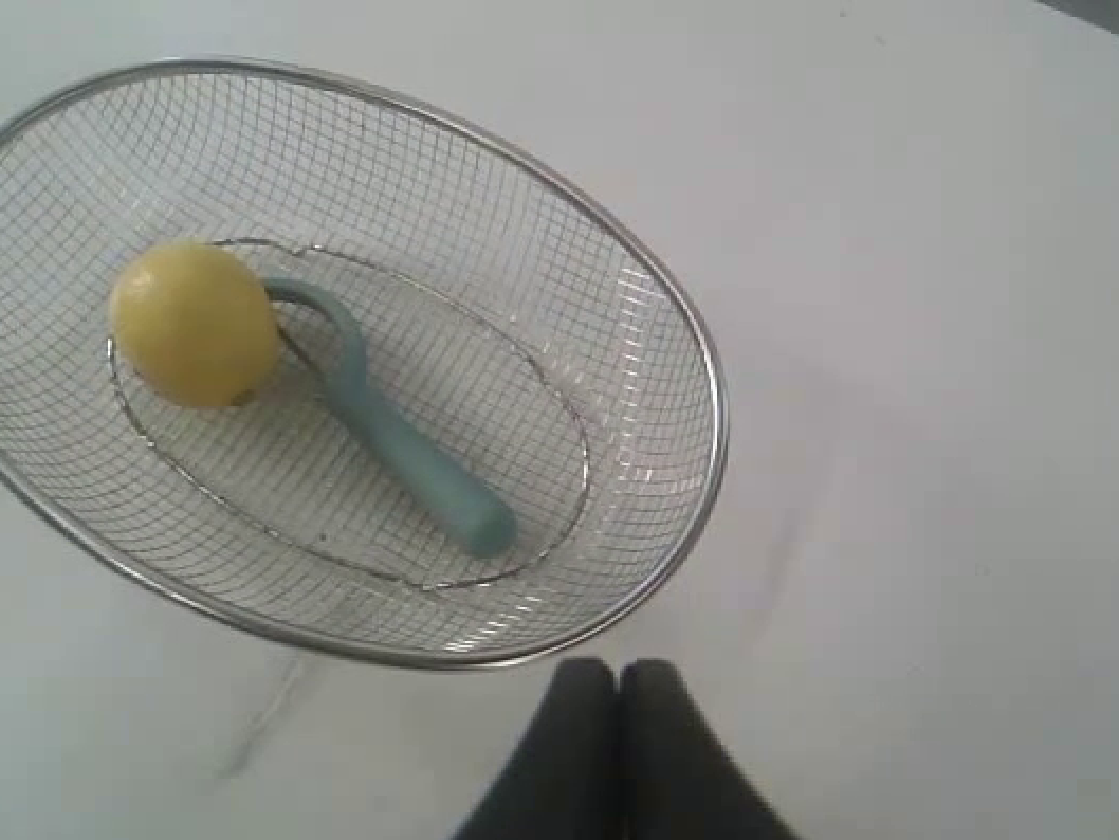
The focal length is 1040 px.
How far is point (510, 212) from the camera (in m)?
0.447
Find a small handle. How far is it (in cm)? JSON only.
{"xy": [464, 506], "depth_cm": 40.6}
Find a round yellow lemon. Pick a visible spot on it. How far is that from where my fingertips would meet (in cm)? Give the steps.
Where the fingertips would meet: pixel (596, 739), depth: about 12.0 cm
Round yellow lemon: pixel (191, 312), depth: about 38.8 cm
Forward = object depth - fingertip depth = 38.8 - 12.0 = 26.8 cm
Right of the fingertips: about -15.1 cm
Down from the fingertips: about -8.7 cm
Distance = sqrt(forward^2 + right^2 + down^2) = sqrt(26.8^2 + (-15.1)^2 + (-8.7)^2) = 32.0 cm
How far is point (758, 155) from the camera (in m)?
0.524
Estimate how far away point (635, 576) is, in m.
0.370
